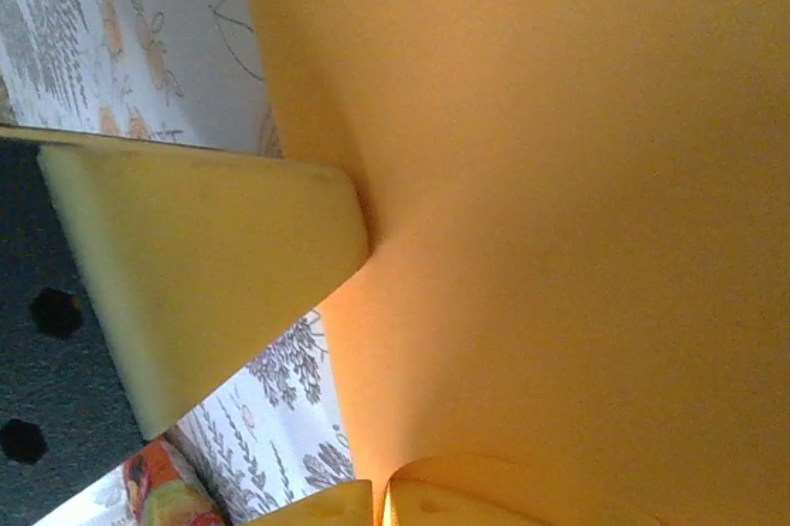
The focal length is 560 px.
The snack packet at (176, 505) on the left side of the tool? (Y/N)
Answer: Y.
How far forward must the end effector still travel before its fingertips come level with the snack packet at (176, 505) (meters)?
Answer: 0.099 m.
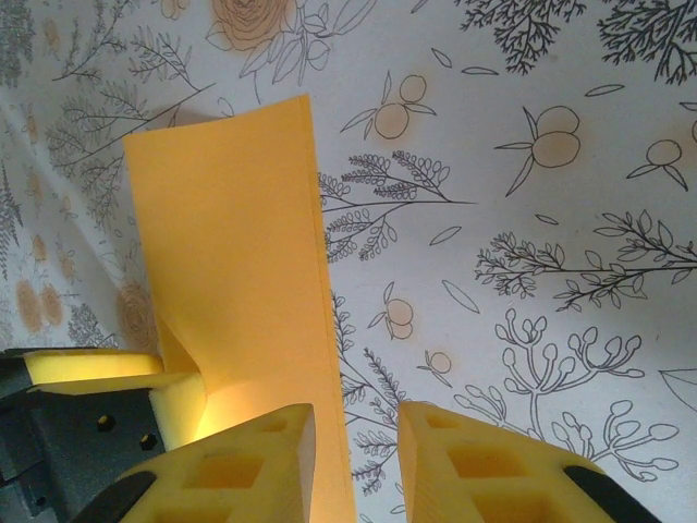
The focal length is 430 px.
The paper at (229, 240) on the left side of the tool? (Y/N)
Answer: Y.
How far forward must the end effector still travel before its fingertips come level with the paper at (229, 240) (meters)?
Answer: 0.093 m.
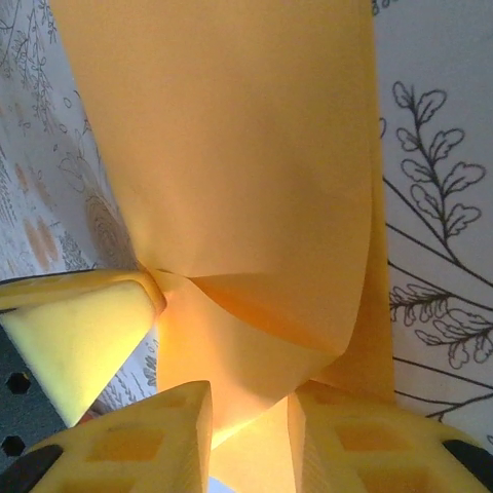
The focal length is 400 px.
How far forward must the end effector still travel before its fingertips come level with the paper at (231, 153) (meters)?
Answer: 0.017 m.
